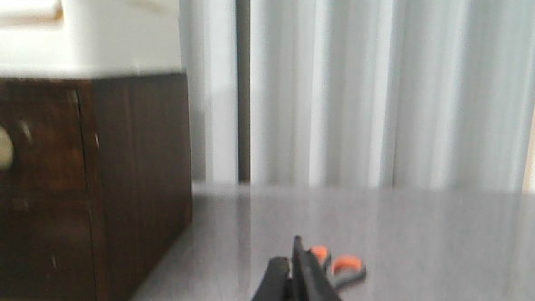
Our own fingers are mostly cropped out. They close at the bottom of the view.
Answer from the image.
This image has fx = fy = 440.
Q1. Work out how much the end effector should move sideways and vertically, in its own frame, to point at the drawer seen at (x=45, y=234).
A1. 21.2 cm left, 11.8 cm down

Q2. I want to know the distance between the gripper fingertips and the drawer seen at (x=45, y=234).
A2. approximately 34.3 cm

